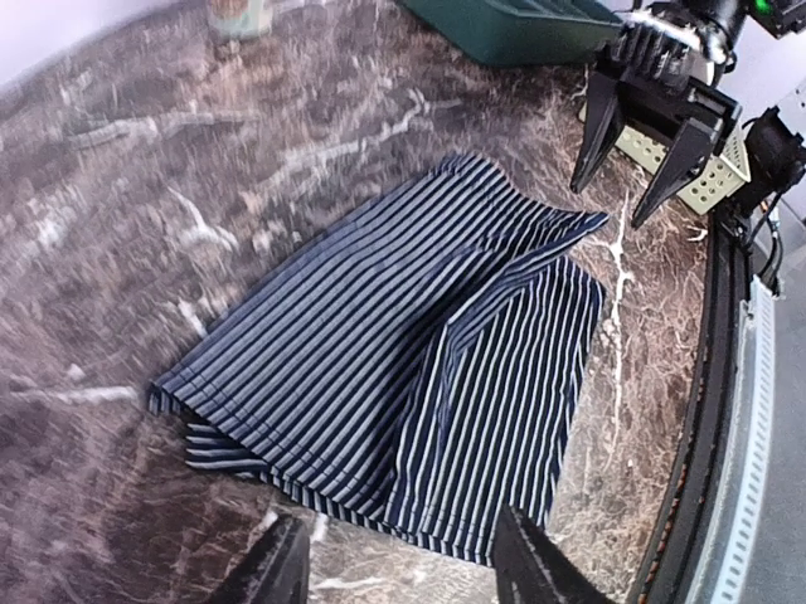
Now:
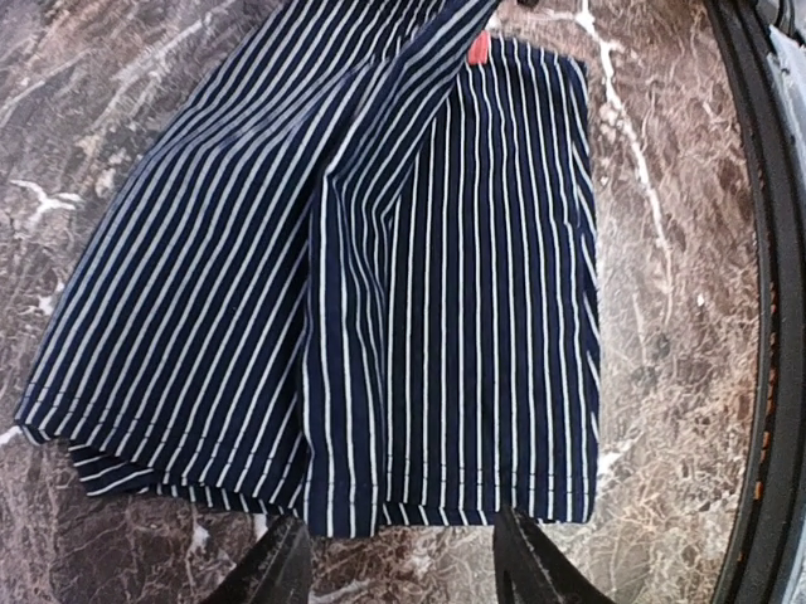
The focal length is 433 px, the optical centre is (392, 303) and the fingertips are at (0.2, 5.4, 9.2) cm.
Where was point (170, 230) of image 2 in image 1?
[324, 309]
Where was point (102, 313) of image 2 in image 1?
[260, 342]
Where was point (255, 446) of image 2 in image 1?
[346, 467]
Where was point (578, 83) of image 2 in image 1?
[597, 302]
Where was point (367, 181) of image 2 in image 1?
[459, 330]
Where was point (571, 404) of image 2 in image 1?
[535, 500]
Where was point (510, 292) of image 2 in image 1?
[517, 423]
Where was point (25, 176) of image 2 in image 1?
[184, 192]
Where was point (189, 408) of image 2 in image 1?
[305, 429]
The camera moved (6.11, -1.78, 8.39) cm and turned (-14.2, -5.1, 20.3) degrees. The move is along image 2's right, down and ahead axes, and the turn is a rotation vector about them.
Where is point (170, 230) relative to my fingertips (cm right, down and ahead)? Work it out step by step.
In image 1: (324, 309)
Lens distortion: too large to triangulate
Depth ≈ 14.8 cm
Right of the camera ≈ -8.4 cm
Down from the camera ≈ -2.8 cm
Offset = (right, down, depth) - fingertips = (-8.4, -2.8, 14.8) - (0.2, 5.4, 9.2) = (-8.6, -8.2, 5.6) cm
Between the fingers? no
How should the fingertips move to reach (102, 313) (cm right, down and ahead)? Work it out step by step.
In image 1: (260, 342)
Lens distortion: too large to triangulate
Depth ≈ 13.6 cm
Right of the camera ≈ -10.8 cm
Down from the camera ≈ 0.4 cm
Offset = (right, down, depth) - fingertips = (-10.8, 0.4, 13.6) - (0.2, 5.4, 9.2) = (-11.0, -5.0, 4.4) cm
Between the fingers? no
